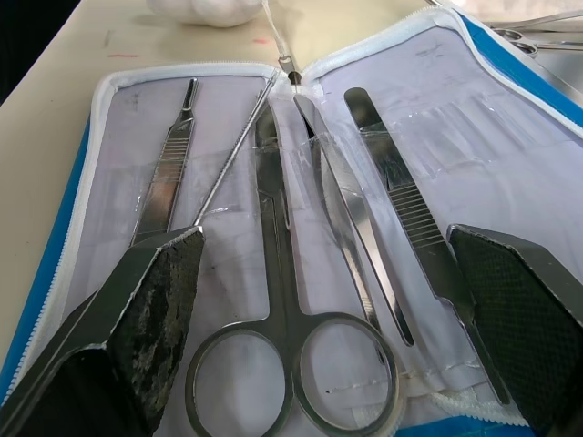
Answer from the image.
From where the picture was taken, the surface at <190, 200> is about 10.9cm away.
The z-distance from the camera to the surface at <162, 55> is 19.0cm.
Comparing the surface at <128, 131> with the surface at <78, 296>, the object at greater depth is the surface at <128, 131>.
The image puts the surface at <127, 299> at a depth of 6.1cm.
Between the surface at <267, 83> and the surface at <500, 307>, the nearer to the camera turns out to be the surface at <500, 307>.
